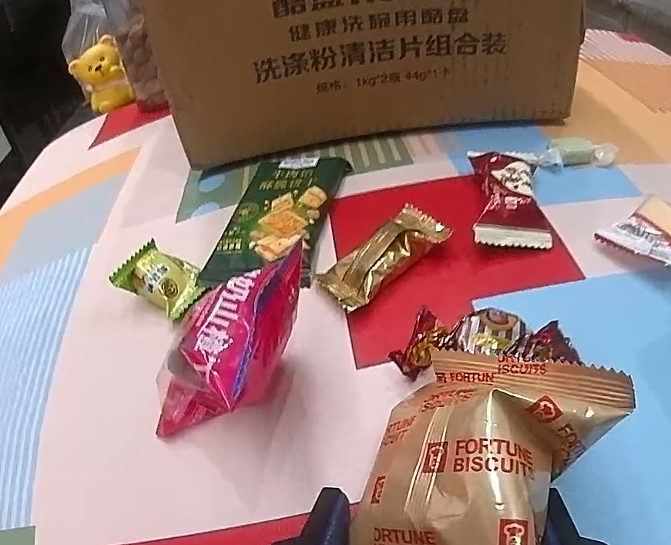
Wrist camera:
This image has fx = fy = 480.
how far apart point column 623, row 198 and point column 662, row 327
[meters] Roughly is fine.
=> 0.09 metres
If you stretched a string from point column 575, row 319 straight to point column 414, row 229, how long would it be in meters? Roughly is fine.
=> 0.07 metres
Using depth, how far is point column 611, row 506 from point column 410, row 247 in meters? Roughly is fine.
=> 0.12 metres
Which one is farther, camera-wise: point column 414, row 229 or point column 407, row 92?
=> Point column 407, row 92
